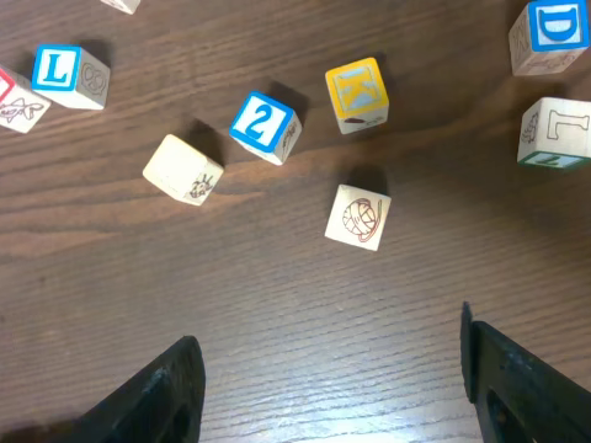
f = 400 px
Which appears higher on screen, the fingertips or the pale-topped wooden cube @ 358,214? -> The pale-topped wooden cube @ 358,214 is higher in the frame.
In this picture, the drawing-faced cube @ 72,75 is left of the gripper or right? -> Hmm, left.
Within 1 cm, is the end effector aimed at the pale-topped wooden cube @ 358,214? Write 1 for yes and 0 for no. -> 0
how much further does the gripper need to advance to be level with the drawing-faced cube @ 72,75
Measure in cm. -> 18.7 cm in the pointing direction.
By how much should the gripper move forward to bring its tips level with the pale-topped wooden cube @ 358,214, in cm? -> About 13.0 cm along the axis.
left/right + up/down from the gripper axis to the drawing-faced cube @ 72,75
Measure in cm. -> Move 15.7 cm to the left and 5.1 cm up.
